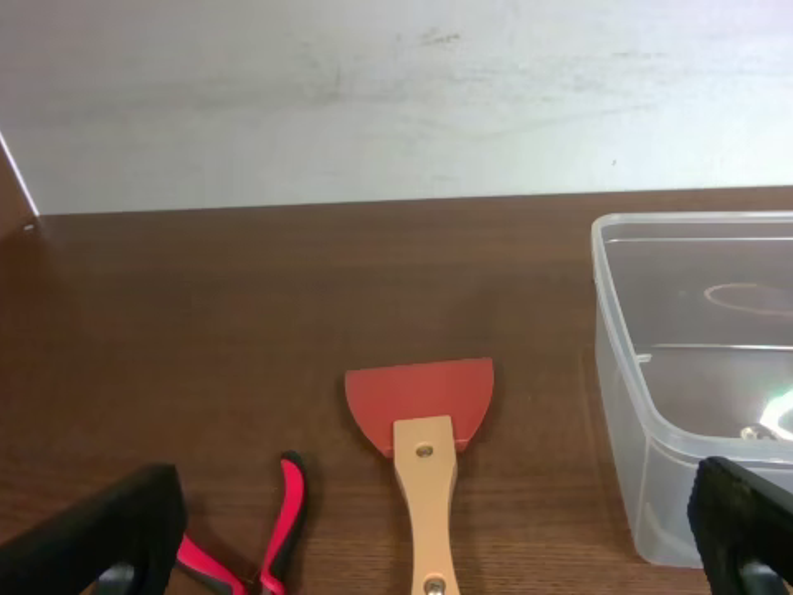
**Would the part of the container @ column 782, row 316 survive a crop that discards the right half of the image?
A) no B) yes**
A) no

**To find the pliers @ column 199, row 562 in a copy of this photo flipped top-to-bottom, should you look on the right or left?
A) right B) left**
B) left

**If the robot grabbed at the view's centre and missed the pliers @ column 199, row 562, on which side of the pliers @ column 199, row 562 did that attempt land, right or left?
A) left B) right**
B) right

